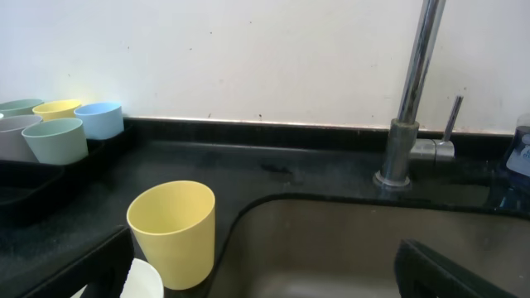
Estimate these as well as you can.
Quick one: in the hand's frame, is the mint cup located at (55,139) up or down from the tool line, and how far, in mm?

down 93 mm

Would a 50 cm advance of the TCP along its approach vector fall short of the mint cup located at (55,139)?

no

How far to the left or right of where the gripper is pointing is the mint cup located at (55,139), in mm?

left 307 mm

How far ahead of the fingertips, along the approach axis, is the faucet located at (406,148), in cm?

about 27.5 cm

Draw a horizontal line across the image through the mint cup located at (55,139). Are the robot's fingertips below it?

yes

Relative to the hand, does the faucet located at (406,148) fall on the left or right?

right

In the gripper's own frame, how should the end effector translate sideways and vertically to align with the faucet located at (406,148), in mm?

right 197 mm and down 102 mm

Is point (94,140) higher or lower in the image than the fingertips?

higher

